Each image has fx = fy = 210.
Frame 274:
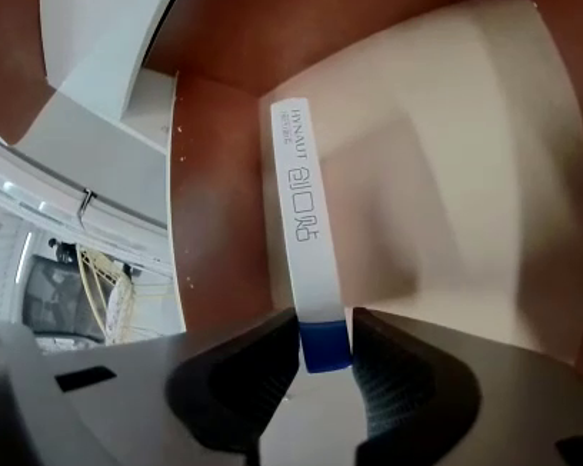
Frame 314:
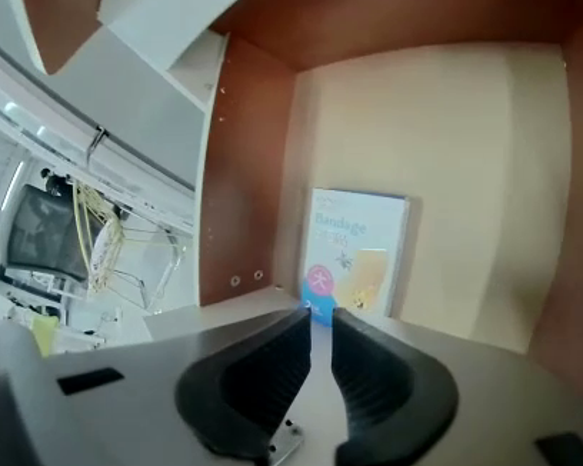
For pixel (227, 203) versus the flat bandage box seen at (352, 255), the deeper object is pixel (227, 203).
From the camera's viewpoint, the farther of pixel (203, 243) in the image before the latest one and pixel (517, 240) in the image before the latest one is pixel (203, 243) in the image before the latest one.
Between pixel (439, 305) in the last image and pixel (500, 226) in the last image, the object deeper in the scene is pixel (439, 305) in the last image.
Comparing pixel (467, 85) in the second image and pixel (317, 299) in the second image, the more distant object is pixel (317, 299) in the second image.
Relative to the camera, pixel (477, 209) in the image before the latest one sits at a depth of 9.9cm.
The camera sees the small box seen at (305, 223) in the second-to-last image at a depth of 9.8cm.
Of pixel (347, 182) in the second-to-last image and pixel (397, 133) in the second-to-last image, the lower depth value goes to pixel (397, 133) in the second-to-last image.
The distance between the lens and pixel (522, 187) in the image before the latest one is 7.9cm.
